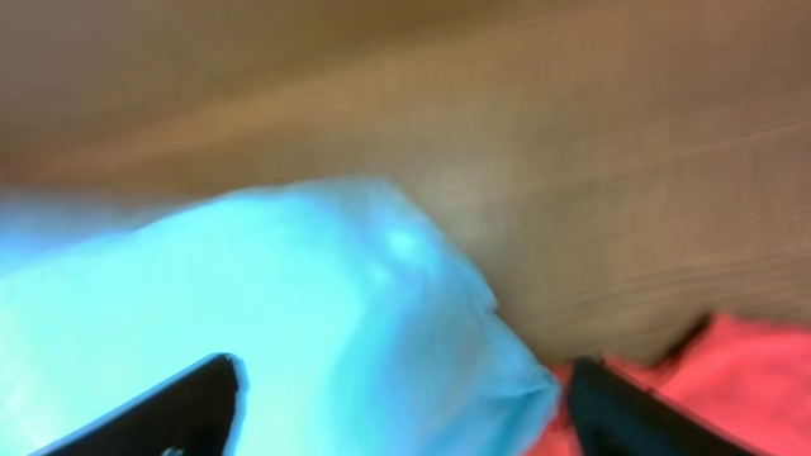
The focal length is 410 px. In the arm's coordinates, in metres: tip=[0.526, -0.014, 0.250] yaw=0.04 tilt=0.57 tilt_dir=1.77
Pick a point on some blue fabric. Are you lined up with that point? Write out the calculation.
Blue fabric: at (308, 270)
Spot straight below the gripper: (431, 311)
Error right in the picture ~ -0.098 m
Error up in the picture ~ 0.031 m
Picture right, in the arm's axes = (cos(yaw), sin(yaw)) = (cos(0.04), sin(0.04)) = (0.999, 0.040)
Picture up, in the arm's axes = (-sin(yaw), cos(yaw)) = (-0.040, 0.999)
Move = error right * picture right + error up * picture up = -0.098 * (0.999, 0.040) + 0.031 * (-0.040, 0.999) = (-0.099, 0.027) m
Target = tip + move = (0.526, -0.014) + (-0.099, 0.027) = (0.427, 0.013) m
Distance to move = sqrt((-0.099)**2 + 0.027**2) = 0.103 m
Lined up (within 0.02 m)? 0.103 >= 0.02, so no
